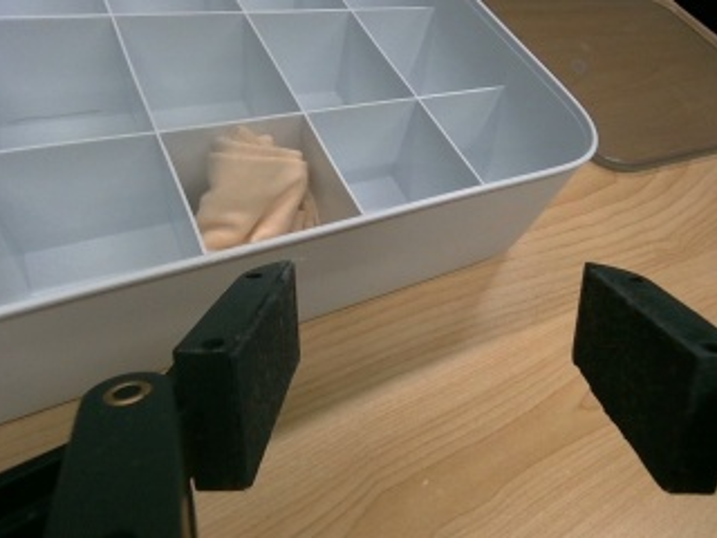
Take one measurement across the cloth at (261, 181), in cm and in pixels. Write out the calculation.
Real size ~ 4.6 cm
Opposite edges: (200, 197), (307, 170)
Apparent size = sqrt((307 - 200)**2 + (197 - 170)**2) = 110 px
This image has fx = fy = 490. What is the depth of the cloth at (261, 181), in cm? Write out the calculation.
Depth = focal length * real size / apparent size = 490 * 4.6 / 110 = 20.5 cm
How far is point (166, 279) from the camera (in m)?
0.14
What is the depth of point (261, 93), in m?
0.26
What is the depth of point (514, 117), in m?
0.27
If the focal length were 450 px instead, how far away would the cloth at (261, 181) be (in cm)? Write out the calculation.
Depth = focal length * real size / apparent size = 450 * 4.6 / 110 = 18.8 cm
